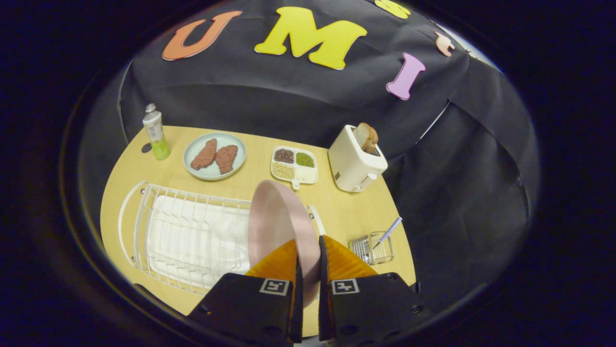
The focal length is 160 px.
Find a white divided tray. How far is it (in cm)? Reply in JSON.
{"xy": [294, 166], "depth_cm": 52.7}
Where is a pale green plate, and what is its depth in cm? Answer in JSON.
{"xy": [214, 156], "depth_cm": 42.8}
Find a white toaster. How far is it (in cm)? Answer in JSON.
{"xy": [354, 166], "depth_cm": 45.8}
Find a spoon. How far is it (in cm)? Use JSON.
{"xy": [389, 232], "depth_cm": 33.2}
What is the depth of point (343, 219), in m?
0.471
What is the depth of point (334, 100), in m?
0.578
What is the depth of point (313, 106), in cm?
59.0
